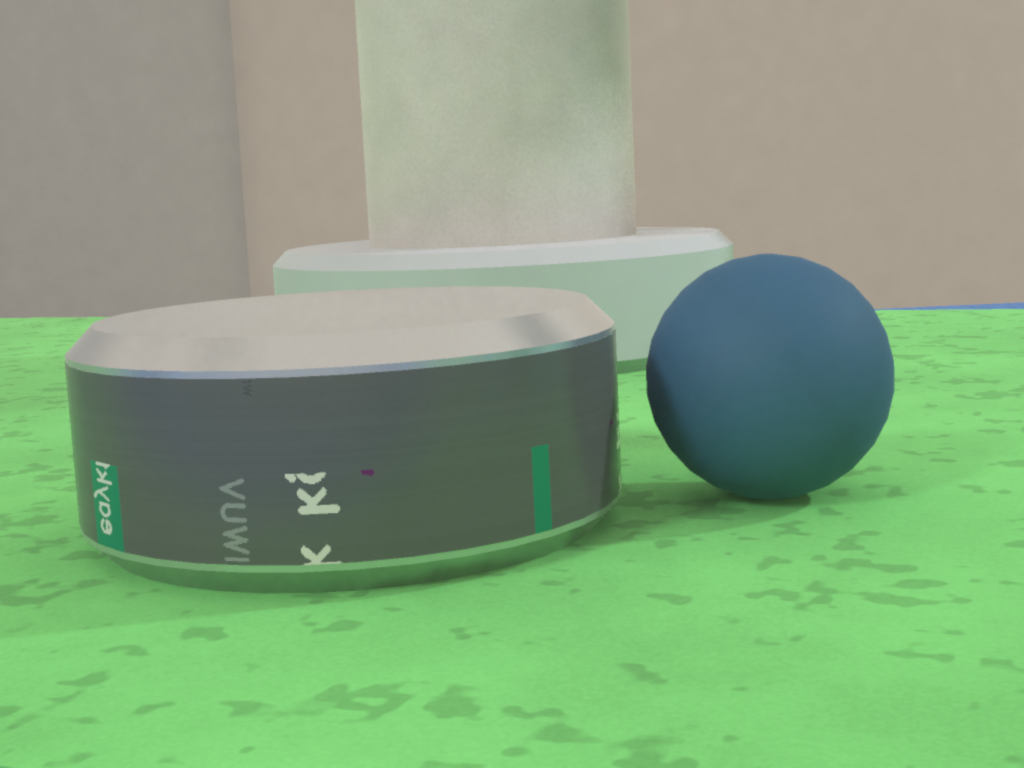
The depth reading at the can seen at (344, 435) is 19.1 centimeters.
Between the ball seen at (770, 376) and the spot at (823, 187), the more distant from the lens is the spot at (823, 187).
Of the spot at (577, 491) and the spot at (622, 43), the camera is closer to the spot at (577, 491).
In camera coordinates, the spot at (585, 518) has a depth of 21.3 centimeters.
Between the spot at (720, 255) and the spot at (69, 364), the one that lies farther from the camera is the spot at (720, 255).
